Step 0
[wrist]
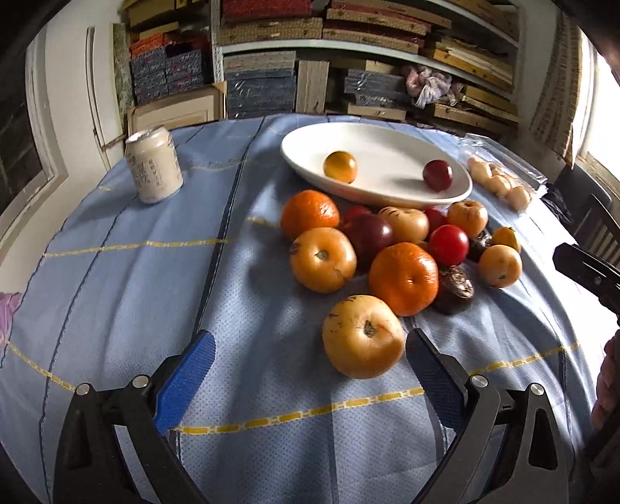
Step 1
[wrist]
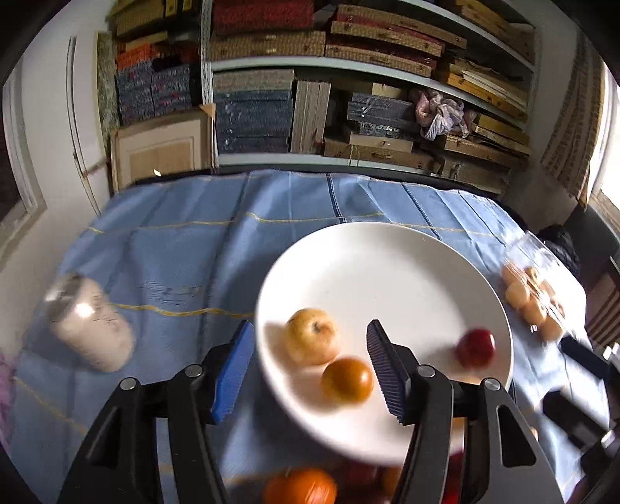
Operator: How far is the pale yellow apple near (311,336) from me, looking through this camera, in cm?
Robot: Approximately 16.5 centimetres
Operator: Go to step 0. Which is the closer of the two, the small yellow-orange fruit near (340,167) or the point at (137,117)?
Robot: The small yellow-orange fruit near (340,167)
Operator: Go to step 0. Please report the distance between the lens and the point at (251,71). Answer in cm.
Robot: Approximately 94.7 centimetres
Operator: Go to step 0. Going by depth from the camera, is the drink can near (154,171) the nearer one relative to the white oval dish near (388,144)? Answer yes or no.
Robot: Yes
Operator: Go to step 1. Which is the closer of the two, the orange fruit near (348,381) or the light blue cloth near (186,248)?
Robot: The orange fruit
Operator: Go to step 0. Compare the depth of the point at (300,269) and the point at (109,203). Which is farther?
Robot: The point at (109,203)
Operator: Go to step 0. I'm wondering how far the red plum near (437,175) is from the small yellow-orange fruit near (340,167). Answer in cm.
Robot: Approximately 12.6 centimetres
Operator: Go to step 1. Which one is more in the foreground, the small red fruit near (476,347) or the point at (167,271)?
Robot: The small red fruit near (476,347)
